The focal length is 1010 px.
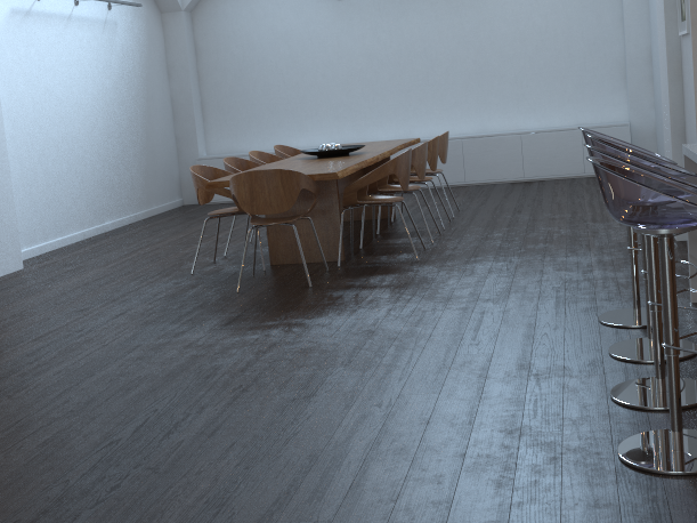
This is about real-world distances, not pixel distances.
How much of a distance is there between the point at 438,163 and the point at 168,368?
7.97 m

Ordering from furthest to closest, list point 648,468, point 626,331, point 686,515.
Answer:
point 626,331 > point 648,468 > point 686,515

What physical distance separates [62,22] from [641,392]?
332 inches

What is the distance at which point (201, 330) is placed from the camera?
597 centimetres

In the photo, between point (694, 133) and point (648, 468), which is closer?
point (648, 468)

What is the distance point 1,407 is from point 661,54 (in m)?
5.33

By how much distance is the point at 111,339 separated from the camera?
19.6ft

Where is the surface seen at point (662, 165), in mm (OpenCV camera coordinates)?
(1322, -406, 4200)

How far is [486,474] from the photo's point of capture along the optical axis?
338 cm

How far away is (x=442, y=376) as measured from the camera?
15.0ft

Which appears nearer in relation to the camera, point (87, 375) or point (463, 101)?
point (87, 375)

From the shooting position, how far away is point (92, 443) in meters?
4.13

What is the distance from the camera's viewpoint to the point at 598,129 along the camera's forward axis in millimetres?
12178

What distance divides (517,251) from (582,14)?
5.94 meters

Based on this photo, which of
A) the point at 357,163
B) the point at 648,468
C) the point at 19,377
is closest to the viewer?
the point at 648,468

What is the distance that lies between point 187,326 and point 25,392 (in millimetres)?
1298

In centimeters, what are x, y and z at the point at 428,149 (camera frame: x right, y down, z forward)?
(71, -100, 899)

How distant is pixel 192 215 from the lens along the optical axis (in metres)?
12.3

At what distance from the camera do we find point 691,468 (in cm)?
321

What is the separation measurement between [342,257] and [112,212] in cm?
458

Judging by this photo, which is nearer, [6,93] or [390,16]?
[6,93]

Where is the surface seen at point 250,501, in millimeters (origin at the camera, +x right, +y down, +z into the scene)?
(-320, 785, 3370)

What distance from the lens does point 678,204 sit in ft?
9.90
